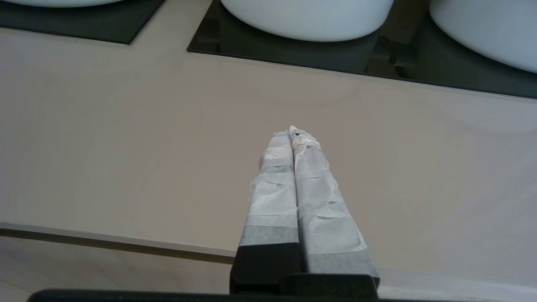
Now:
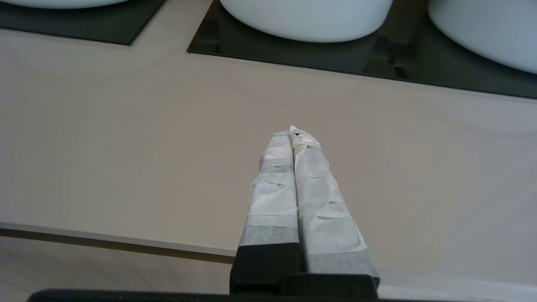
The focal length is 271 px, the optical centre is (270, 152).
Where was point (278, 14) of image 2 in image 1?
[279, 13]
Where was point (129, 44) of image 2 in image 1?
[129, 43]
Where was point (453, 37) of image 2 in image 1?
[454, 36]
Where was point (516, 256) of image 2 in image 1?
[517, 257]
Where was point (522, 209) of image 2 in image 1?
[523, 210]
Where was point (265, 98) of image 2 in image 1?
[266, 98]
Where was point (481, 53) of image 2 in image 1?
[482, 52]
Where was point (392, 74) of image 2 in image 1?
[393, 73]
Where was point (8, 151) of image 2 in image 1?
[8, 151]
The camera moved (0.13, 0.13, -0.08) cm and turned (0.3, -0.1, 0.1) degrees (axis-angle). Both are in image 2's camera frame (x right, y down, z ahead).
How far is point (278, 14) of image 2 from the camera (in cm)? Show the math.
Match in image 1: (279, 13)
Lens distortion: small
With the camera's turn undone = (279, 13) rotated by (-0.3, 0.1, -0.1) degrees = (279, 15)
Disparity in x = 279 - 278 = 1 px, too small to triangulate
Depth by eye ≈ 38.1 cm
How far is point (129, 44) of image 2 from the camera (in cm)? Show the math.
Match in image 1: (129, 43)
Lens distortion: small
With the camera's turn undone = (129, 43) rotated by (-0.3, 0.1, -0.1) degrees = (130, 45)
Disparity in x = 130 - 129 = 1 px, too small to triangulate
Depth by eye ≈ 38.7 cm
